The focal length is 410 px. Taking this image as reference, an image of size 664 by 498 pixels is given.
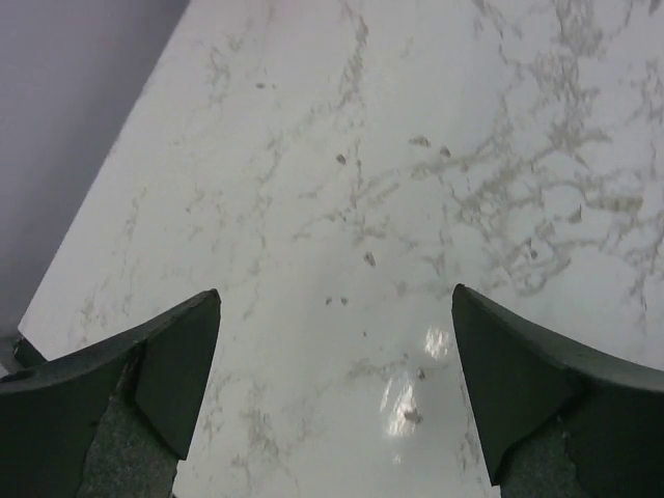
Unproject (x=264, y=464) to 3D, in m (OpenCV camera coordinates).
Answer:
(-0.050, 0.144, 0.272)

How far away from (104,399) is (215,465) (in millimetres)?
248

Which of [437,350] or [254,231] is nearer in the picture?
[437,350]

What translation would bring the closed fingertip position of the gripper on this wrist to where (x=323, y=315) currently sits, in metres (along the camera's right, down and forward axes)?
(-0.009, 0.027, 0.135)

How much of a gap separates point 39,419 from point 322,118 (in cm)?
30.6

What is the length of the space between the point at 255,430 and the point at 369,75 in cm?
28.2

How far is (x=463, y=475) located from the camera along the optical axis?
0.727ft

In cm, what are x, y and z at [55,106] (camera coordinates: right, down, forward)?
(-30.6, -15.7, 43.6)

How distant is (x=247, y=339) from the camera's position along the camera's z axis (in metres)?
0.305

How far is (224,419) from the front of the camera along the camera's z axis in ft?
0.967

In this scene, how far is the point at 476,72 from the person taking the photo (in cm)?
28.6

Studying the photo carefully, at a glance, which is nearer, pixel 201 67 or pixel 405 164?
pixel 405 164

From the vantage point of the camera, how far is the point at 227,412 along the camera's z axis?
29.5cm

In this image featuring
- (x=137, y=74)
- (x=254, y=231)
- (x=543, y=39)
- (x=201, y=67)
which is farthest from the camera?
(x=137, y=74)

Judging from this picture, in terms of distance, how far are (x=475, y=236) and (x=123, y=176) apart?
0.364m

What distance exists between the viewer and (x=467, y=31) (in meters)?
0.299

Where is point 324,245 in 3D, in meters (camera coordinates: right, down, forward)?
(-0.010, -0.004, 0.300)

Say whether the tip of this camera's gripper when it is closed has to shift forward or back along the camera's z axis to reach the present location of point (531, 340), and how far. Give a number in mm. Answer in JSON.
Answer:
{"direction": "back", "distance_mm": 54}

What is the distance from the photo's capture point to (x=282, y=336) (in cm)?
29.4

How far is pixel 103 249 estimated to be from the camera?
408 mm

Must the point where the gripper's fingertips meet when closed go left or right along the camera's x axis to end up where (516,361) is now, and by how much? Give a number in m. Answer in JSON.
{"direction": "right", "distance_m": 0.044}

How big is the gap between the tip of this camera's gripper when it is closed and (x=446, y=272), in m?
0.128

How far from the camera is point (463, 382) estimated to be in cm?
23.4

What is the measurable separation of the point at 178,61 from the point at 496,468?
18.89 inches

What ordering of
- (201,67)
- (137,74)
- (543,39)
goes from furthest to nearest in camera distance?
(137,74)
(201,67)
(543,39)

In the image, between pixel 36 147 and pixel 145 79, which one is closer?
pixel 36 147

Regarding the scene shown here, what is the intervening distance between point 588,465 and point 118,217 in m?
0.440
